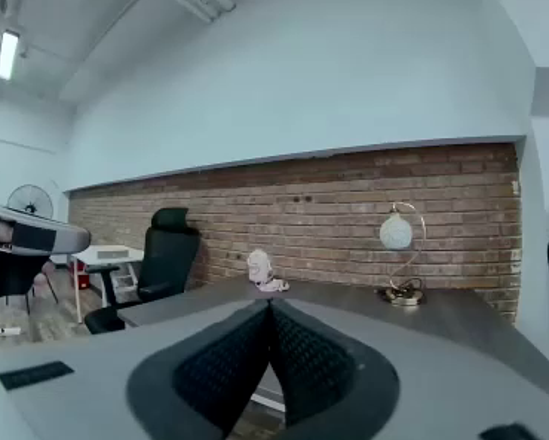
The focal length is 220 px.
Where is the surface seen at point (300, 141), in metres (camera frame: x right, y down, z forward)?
(0.131, -0.388, 1.069)

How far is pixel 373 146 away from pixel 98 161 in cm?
291.9

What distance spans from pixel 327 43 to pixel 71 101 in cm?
476.9

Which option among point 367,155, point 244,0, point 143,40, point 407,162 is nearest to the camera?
point 407,162

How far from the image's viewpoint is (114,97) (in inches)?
85.82

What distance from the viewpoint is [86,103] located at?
2795 millimetres

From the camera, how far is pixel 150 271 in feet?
4.743

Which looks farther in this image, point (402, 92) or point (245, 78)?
point (245, 78)

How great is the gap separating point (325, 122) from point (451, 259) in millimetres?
879

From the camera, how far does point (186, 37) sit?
5.175ft

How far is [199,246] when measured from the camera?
1.551m

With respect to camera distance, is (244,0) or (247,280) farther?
(244,0)

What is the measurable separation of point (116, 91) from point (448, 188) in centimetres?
341.2

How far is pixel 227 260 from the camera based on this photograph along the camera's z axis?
143.3 cm

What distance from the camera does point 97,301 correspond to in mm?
2169

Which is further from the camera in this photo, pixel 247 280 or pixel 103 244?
pixel 103 244

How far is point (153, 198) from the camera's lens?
6.009 feet

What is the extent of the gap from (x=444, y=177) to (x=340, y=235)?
1.889 feet

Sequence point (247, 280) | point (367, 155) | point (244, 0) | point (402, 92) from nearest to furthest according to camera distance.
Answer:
point (402, 92) < point (367, 155) < point (247, 280) < point (244, 0)

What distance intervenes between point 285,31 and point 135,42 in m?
2.070

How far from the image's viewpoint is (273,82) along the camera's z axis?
1.146 meters

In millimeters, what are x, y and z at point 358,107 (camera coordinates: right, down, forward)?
(399, -520, 933)

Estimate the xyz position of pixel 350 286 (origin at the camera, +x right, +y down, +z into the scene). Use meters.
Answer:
(0.369, 0.327, 1.060)
